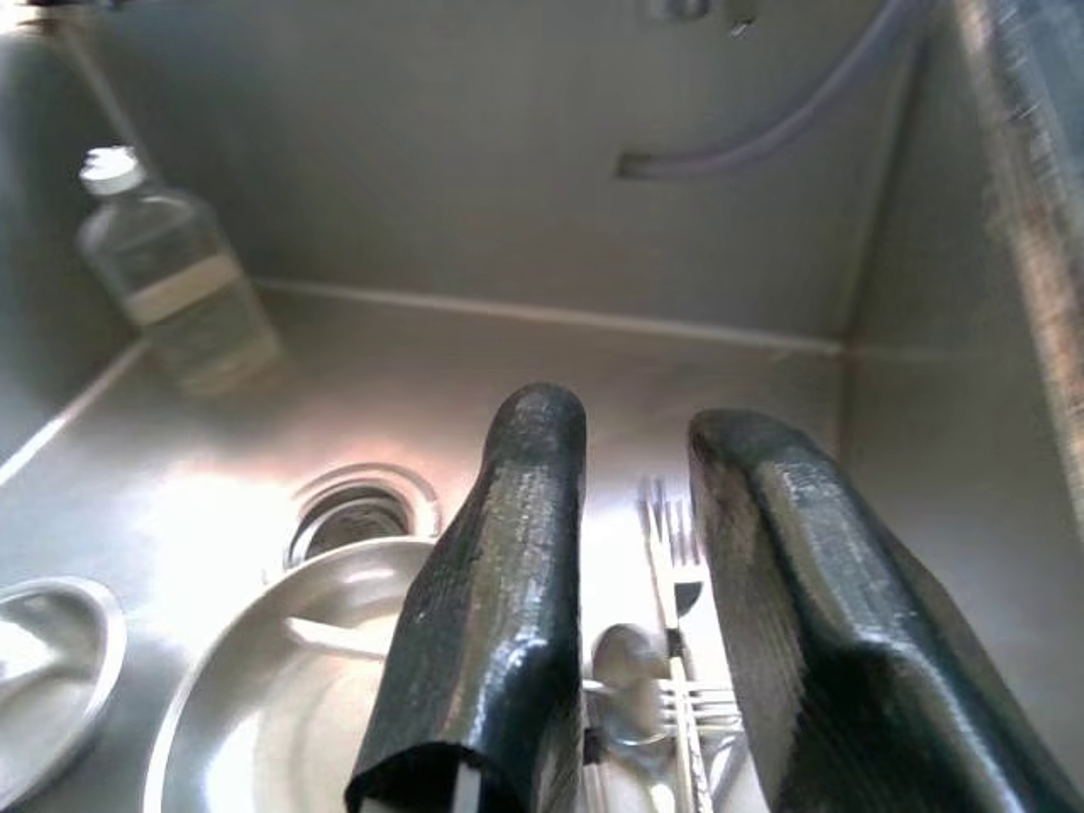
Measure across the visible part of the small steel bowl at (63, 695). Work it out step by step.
Physical span: about 9.3 cm
Edges: (63, 578), (63, 768)
Span in the image = 768 - 578 = 190 px
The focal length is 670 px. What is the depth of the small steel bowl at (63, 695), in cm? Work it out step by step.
Distance from the camera = focal length * physical span / span in the image = 670 * 9.3 / 190 = 32.8 cm
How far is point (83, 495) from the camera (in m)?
0.451
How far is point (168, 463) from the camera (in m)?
0.466
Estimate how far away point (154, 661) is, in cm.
36.5
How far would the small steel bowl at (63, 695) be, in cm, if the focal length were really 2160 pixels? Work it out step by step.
Distance from the camera = focal length * physical span / span in the image = 2160 * 9.3 / 190 = 105.7 cm
